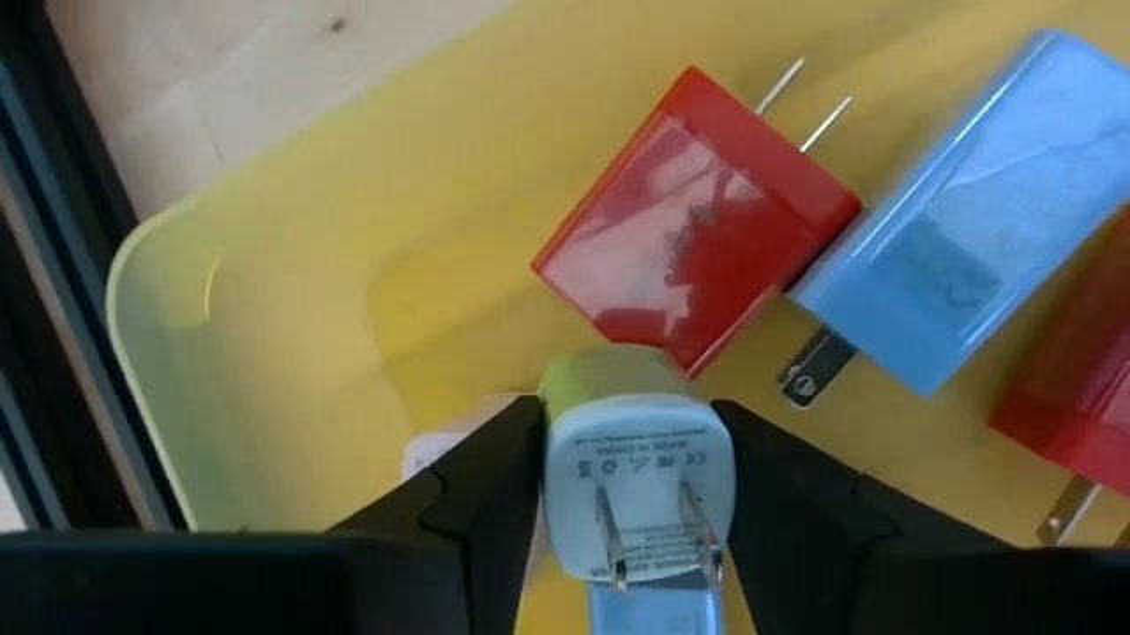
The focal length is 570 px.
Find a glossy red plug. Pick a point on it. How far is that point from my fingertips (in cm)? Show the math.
Where the fingertips would meet: pixel (623, 423), depth ≈ 11.0 cm
Glossy red plug: pixel (696, 216), depth ≈ 11.8 cm
Ahead = object depth - fingertip depth = 11.8 - 11.0 = 0.8 cm
Right of the fingertips ≈ 1.6 cm
Down from the fingertips ≈ -4.1 cm
Distance = sqrt(ahead^2 + right^2 + down^2) = sqrt(0.8^2 + 1.6^2 + (-4.1)^2) = 4.5 cm
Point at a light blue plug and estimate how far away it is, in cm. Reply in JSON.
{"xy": [963, 223], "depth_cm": 9.0}
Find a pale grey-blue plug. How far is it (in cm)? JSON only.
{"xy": [631, 477], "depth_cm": 8.7}
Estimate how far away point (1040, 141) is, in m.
0.087
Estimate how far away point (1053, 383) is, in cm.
11.5
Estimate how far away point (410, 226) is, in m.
0.166
